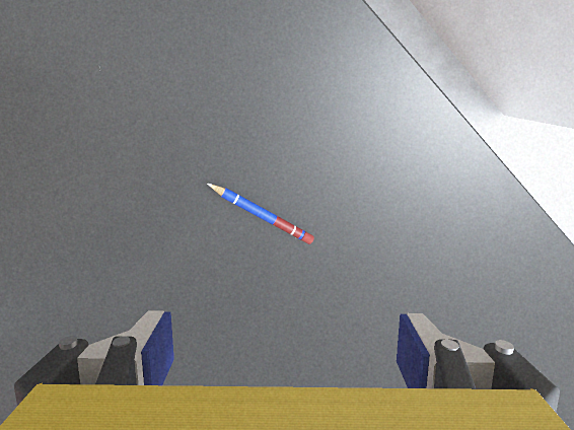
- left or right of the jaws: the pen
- Left
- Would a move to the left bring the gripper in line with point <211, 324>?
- Yes
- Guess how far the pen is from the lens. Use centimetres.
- 36.0 centimetres
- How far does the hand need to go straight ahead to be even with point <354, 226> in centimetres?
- 24.4 centimetres
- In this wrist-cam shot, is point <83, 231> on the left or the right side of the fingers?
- Left
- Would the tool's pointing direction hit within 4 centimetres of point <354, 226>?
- No
